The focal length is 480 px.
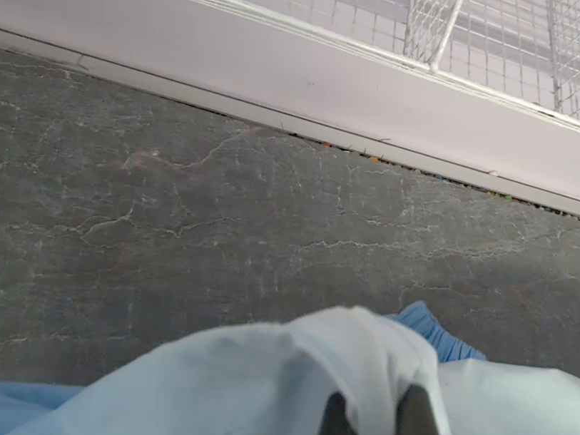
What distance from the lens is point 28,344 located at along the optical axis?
0.44m

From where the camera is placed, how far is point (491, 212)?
55.8cm

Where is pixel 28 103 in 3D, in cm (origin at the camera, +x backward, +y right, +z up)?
(-50.4, -24.8, 10.8)

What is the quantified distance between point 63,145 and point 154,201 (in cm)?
9.9

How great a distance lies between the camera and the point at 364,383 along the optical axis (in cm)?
8.7

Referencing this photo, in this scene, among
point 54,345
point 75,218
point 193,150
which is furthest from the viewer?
point 193,150

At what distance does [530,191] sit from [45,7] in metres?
0.58

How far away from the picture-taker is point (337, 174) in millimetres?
537

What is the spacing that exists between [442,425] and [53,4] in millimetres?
534

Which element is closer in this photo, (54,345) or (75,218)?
(54,345)

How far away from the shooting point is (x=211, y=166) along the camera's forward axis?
51.4 cm

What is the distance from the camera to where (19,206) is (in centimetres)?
47.1

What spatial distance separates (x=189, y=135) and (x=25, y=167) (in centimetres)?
14.5

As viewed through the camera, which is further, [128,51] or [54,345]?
[128,51]

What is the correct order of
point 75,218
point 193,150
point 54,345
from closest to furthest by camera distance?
point 54,345
point 75,218
point 193,150

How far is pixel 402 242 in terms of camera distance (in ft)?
1.72

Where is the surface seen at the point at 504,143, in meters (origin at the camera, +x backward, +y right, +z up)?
(-0.534, 0.257, 0.082)

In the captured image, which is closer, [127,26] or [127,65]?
[127,26]

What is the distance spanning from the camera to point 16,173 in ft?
1.57

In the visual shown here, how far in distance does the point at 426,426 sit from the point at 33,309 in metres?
0.43

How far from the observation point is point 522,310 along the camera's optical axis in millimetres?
522

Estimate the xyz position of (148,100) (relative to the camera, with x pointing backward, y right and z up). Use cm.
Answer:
(-52.6, -14.5, 11.9)

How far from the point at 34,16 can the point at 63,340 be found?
302 millimetres
